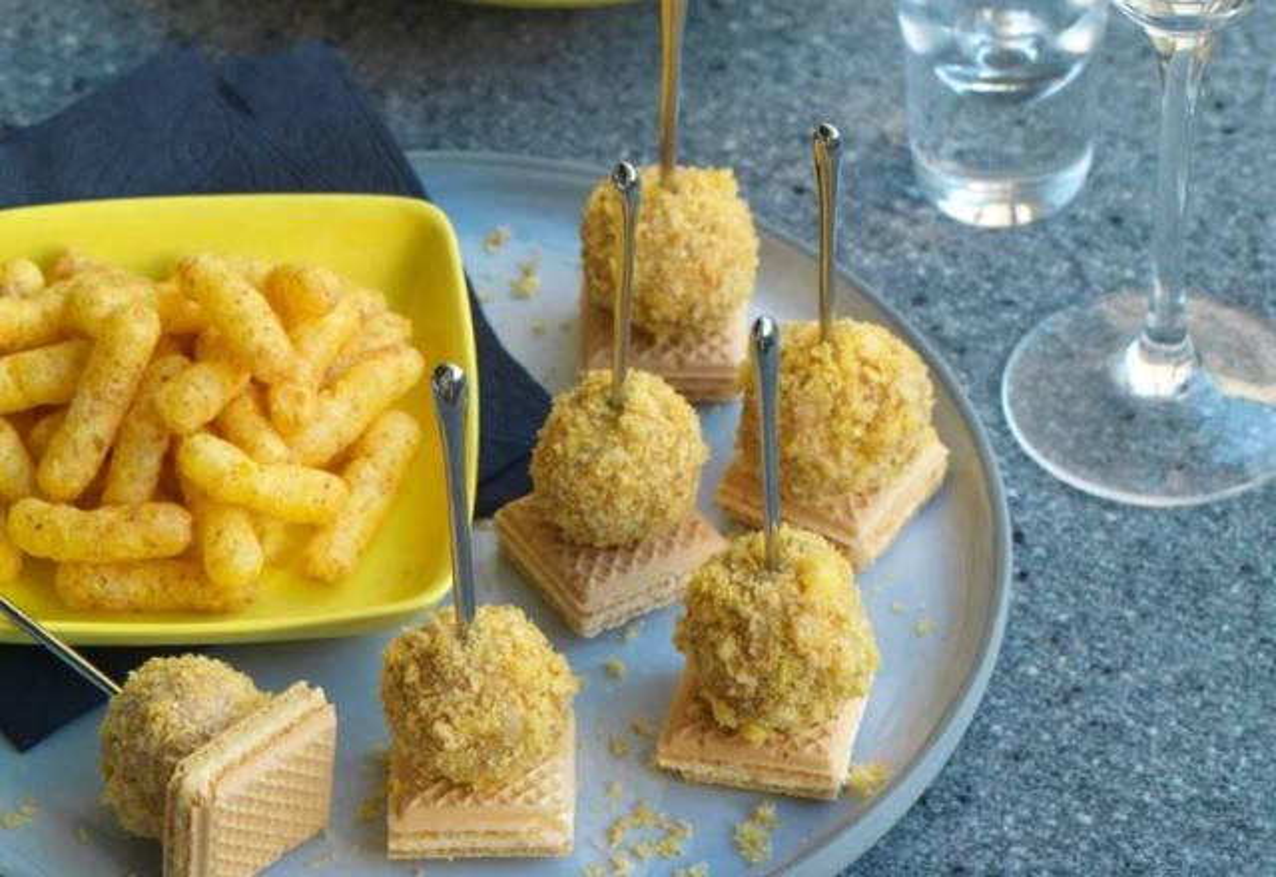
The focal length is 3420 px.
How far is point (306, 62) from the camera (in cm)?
88.6
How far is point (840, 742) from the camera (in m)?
0.713
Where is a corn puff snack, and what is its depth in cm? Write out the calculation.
Location: (365, 495)
Edge pixels: (321, 581), (405, 413)
Apparent size = √((405 − 321)² + (581 − 413)²) = 188 px
Physical size ≈ 4.2 cm
Depth = focal length × physical size ÷ apparent size = 3420 × 4.2 ÷ 188 = 76.4 cm
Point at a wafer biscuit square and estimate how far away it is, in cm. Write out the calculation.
Location: (846, 511)
Edge pixels: (724, 511), (934, 495)
Apparent size = √((934 − 724)² + (511 − 495)²) = 211 px
Physical size ≈ 4.7 cm
Depth = focal length × physical size ÷ apparent size = 3420 × 4.7 ÷ 211 = 76.2 cm
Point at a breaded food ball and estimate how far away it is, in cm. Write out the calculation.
Location: (776, 634)
Edge pixels: (780, 529), (780, 732)
Apparent size = 732 − 529 = 203 px
Physical size ≈ 4.2 cm
Depth = focal length × physical size ÷ apparent size = 3420 × 4.2 ÷ 203 = 70.8 cm
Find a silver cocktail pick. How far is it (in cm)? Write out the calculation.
Location: (457, 487)
Edge pixels: (447, 363), (463, 638)
Apparent size = √((463 − 447)² + (638 − 363)²) = 275 px
Physical size ≈ 5.4 cm
Depth = focal length × physical size ÷ apparent size = 3420 × 5.4 ÷ 275 = 67.2 cm
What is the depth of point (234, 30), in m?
0.966
